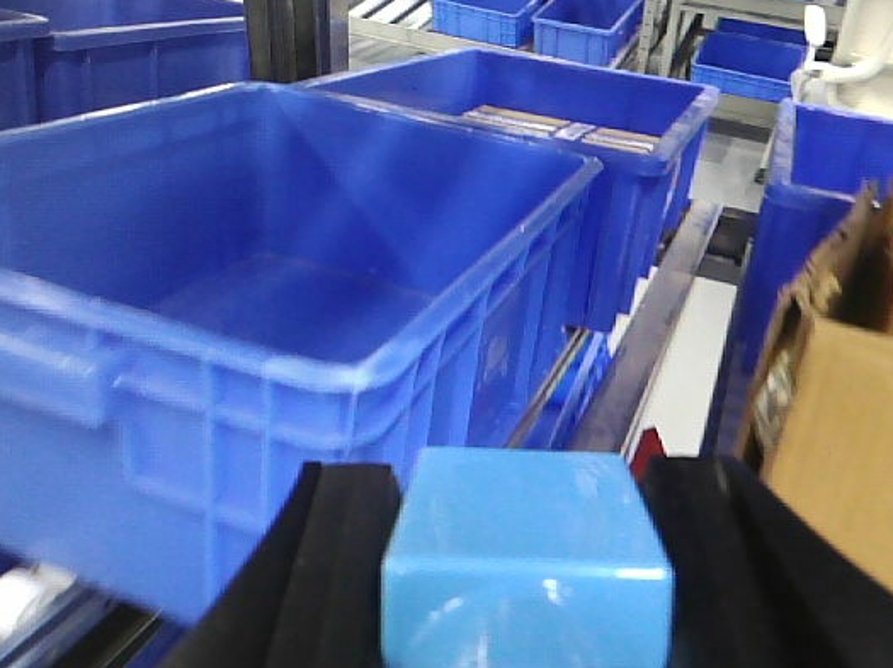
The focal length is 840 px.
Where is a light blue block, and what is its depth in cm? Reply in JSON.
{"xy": [528, 551], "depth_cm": 9.0}
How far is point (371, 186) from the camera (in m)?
0.750
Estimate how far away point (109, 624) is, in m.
0.429
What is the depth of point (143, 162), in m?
0.612
